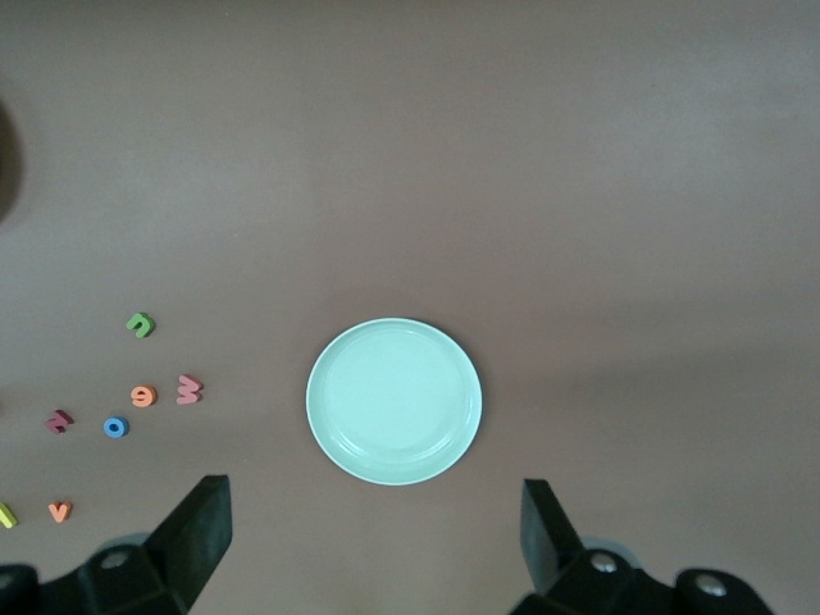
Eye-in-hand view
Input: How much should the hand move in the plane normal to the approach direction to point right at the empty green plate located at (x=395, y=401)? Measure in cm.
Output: 0.6 left; 9.4 down
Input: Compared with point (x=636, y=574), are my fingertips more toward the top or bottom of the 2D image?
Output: top
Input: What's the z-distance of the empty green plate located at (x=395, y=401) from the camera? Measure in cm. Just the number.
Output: 57.6
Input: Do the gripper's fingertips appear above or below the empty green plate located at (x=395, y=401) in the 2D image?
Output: below
